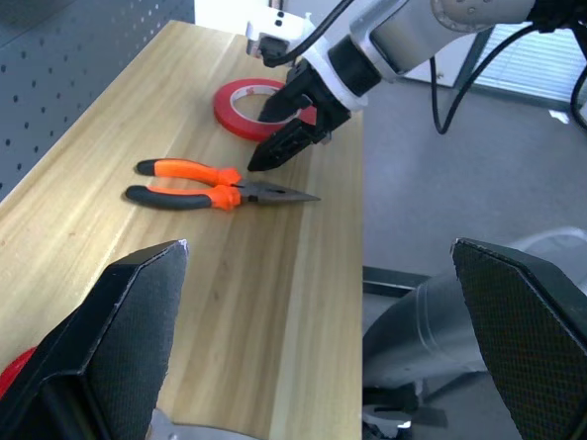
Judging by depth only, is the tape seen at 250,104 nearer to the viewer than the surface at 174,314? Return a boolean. false
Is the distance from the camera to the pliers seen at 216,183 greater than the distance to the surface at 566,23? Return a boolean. true
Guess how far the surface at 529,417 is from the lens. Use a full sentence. The range from the camera to the surface at 529,417 is 2.8 inches.
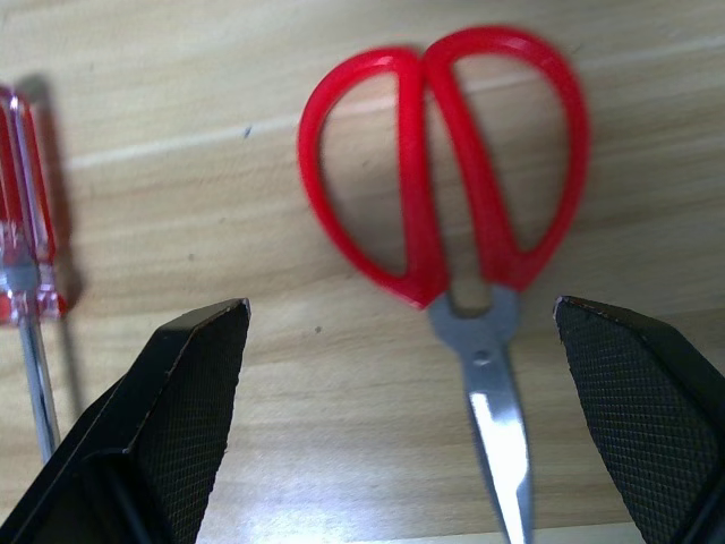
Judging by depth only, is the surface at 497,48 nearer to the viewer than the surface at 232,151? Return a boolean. true
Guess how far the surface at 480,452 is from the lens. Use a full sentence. The range from the camera to the surface at 480,452 is 5.5 inches.
